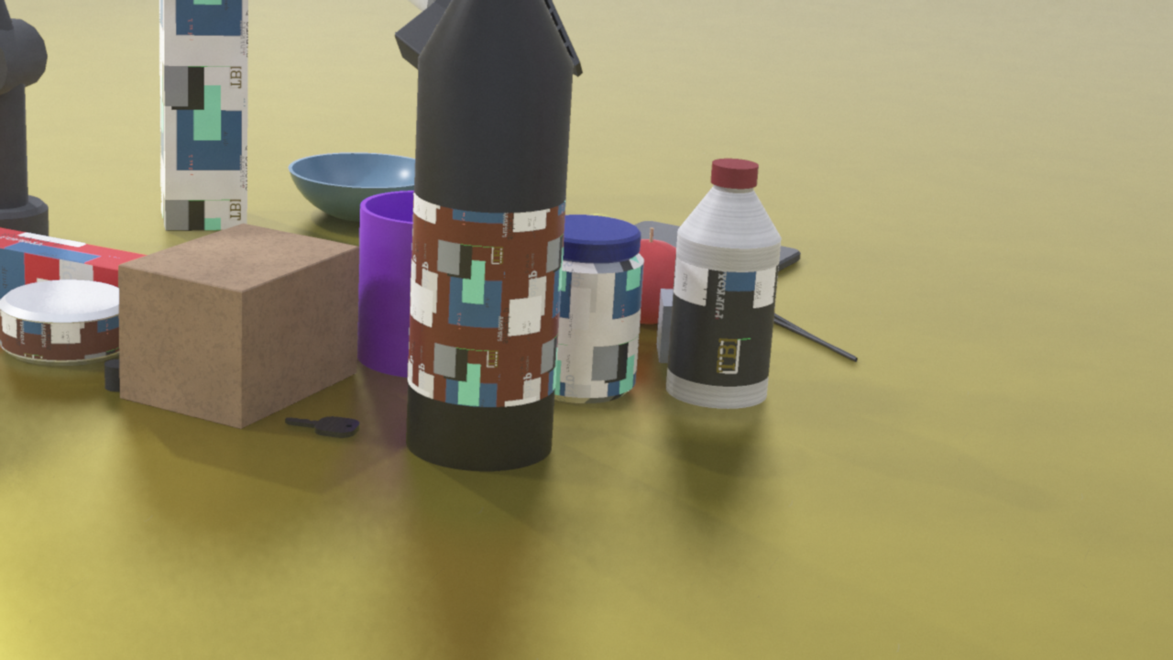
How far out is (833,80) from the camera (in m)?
2.432

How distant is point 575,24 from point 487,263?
1685 mm

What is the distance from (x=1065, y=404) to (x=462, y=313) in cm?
44.4

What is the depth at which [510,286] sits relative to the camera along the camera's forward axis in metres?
1.104

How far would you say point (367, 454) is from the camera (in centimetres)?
115.1

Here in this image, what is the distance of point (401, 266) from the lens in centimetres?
126.2

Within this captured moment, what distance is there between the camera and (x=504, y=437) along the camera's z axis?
3.714 feet

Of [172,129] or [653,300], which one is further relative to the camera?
[172,129]

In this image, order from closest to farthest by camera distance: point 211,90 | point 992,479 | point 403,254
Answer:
1. point 992,479
2. point 403,254
3. point 211,90

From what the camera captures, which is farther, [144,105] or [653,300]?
[144,105]

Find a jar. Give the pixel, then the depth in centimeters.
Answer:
(598, 309), 123.1 centimeters

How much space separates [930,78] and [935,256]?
882 mm

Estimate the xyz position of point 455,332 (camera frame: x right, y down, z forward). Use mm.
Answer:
(-74, 1, 1112)

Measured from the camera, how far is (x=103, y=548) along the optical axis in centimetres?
100.5

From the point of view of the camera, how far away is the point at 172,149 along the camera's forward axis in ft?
5.148

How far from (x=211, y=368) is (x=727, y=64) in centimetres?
142.8

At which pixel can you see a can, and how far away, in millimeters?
[60, 323], 1253 millimeters

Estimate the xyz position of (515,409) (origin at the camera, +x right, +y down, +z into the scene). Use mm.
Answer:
(-41, 46, 1129)

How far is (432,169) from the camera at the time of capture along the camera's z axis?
109.4 centimetres
